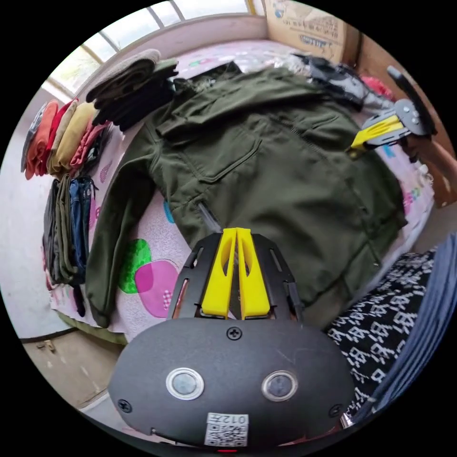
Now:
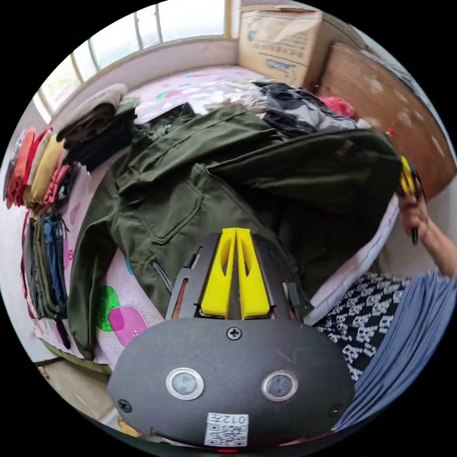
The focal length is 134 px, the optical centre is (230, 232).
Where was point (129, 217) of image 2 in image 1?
[173, 157]
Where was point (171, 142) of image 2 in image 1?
[219, 92]
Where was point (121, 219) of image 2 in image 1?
[163, 158]
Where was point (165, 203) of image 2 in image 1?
[215, 145]
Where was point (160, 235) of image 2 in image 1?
[209, 174]
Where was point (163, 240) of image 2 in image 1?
[213, 179]
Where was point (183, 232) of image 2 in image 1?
[238, 171]
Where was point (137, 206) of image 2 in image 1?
[182, 148]
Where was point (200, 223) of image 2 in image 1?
[257, 163]
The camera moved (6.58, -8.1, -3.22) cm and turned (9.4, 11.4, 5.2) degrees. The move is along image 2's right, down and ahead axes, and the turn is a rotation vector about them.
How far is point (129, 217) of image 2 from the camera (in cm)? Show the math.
In image 1: (173, 157)
Lens distortion: too large to triangulate
Estimated depth ≈ 30.9 cm
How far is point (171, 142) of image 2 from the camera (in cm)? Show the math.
In image 1: (219, 92)
Lens distortion: too large to triangulate
Estimated depth ≈ 37.5 cm
